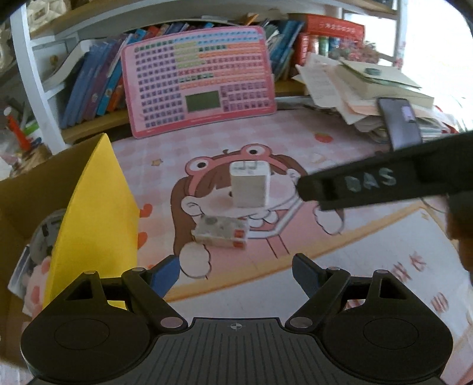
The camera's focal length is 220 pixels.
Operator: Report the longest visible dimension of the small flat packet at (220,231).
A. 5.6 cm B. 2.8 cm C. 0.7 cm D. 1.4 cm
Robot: A. 5.6 cm
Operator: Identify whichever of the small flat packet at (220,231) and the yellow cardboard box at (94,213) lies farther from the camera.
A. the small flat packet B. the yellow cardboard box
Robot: A. the small flat packet
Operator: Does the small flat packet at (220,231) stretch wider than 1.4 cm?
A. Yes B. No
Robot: A. Yes
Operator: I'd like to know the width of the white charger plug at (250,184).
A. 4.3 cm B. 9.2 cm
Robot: A. 4.3 cm
